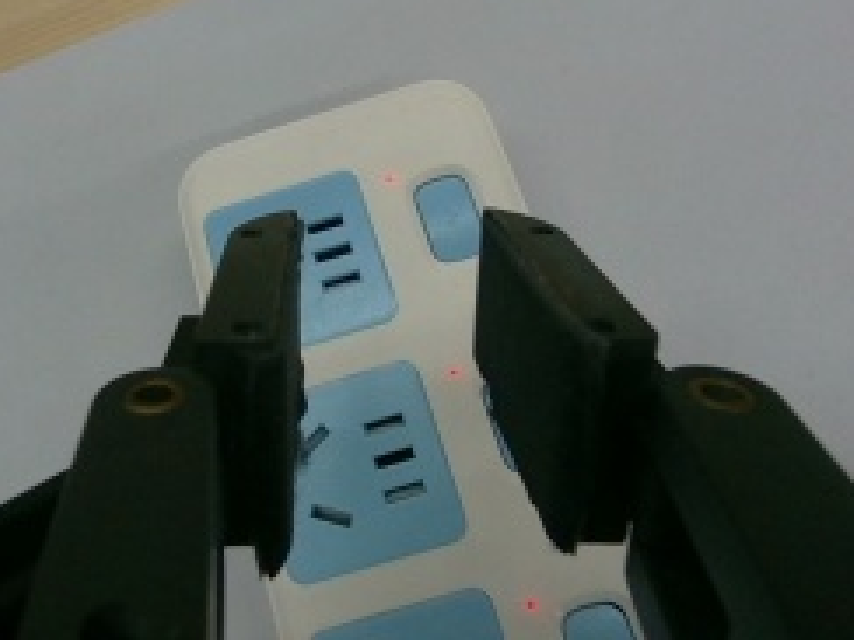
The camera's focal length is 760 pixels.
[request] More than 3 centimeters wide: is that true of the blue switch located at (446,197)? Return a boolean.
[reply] false
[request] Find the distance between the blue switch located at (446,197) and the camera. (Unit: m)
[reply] approx. 0.160 meters
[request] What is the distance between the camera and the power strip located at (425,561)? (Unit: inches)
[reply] approx. 5.4 inches
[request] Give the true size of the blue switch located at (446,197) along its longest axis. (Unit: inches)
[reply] approx. 0.7 inches
